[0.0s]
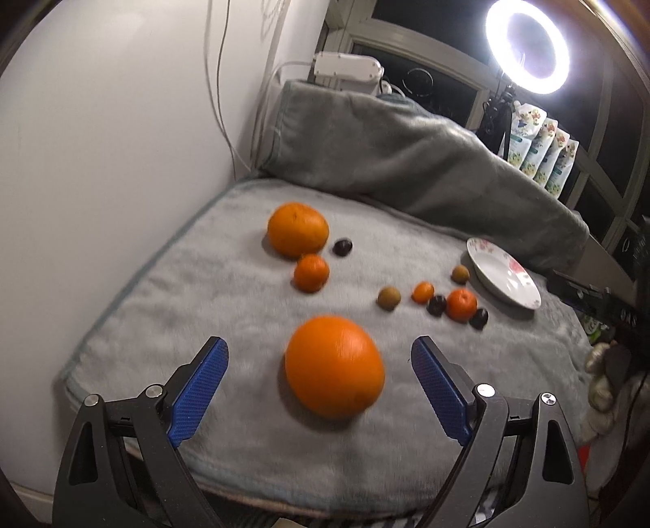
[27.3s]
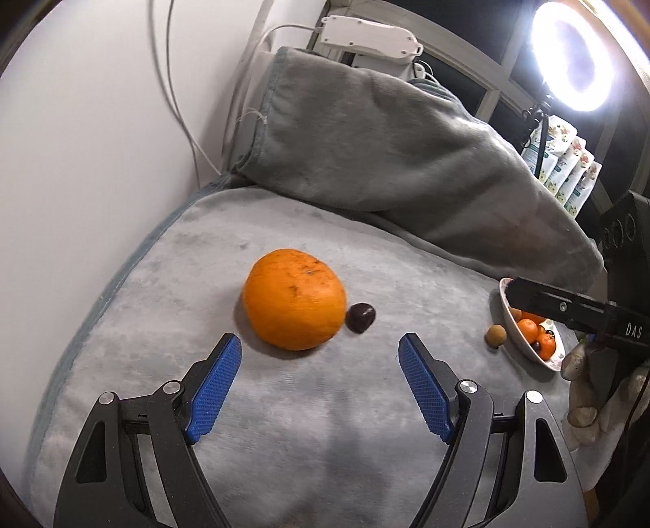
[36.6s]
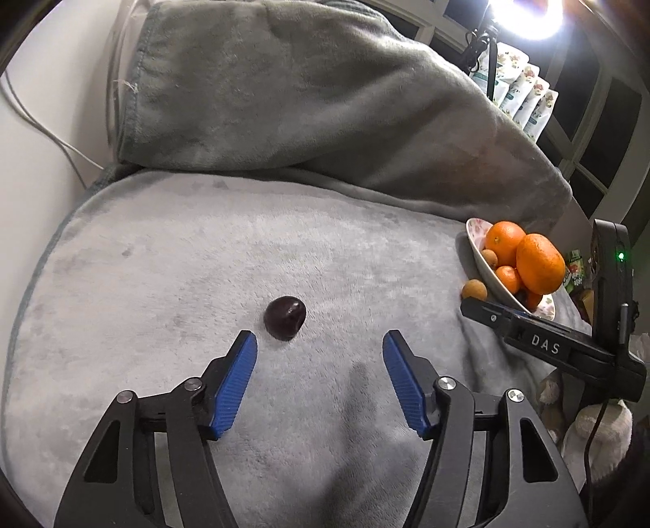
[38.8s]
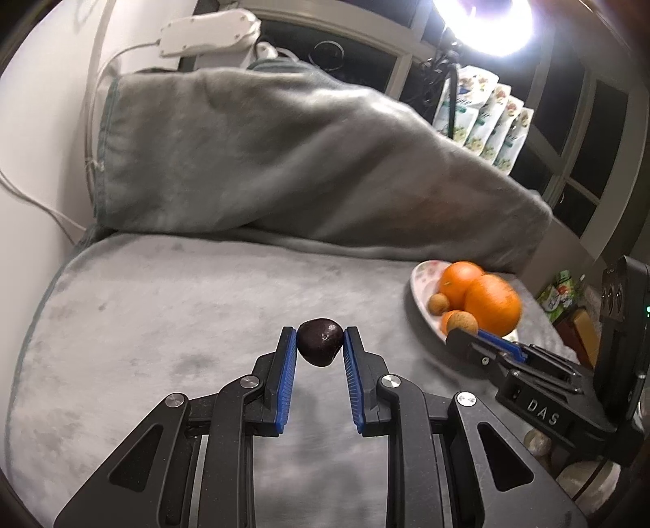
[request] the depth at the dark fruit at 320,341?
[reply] Approximately 0.112 meters
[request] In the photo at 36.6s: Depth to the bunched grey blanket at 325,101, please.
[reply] Approximately 0.200 meters
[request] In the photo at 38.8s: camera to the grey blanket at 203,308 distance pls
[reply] Approximately 0.210 meters
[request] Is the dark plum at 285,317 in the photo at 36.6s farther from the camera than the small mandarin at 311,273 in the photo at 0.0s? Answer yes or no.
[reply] No
